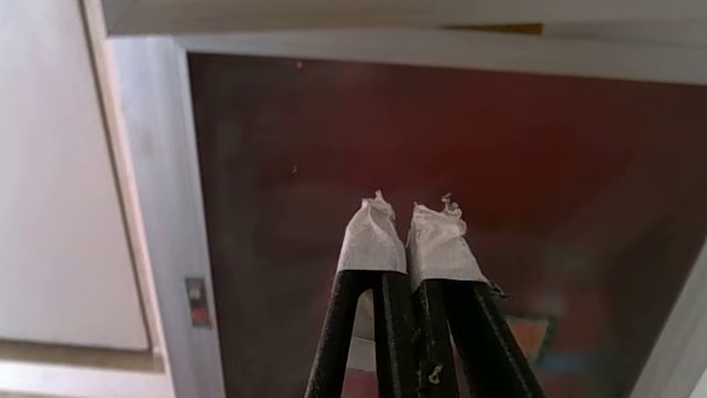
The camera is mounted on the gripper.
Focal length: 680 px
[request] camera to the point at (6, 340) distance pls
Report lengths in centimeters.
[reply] About 123.8 cm
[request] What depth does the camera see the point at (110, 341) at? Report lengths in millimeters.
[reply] About 1220 mm
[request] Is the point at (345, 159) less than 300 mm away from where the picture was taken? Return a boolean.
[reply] False
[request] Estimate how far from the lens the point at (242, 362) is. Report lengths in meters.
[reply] About 0.905 m
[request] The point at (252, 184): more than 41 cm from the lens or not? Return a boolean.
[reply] True
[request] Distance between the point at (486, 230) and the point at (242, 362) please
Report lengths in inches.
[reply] About 15.1 in
